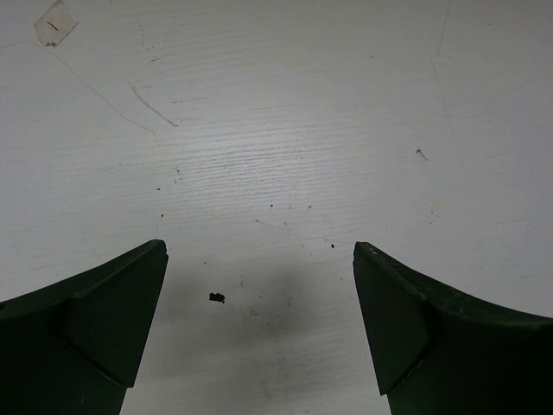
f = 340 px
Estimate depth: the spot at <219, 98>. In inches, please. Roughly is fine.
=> 9 inches
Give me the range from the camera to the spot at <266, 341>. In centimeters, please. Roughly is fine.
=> 23 centimeters
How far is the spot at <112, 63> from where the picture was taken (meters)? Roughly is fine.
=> 0.23 meters
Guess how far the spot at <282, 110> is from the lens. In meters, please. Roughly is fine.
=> 0.24 meters
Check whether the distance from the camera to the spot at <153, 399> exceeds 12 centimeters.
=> yes
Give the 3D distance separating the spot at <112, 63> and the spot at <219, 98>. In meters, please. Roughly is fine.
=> 0.08 meters
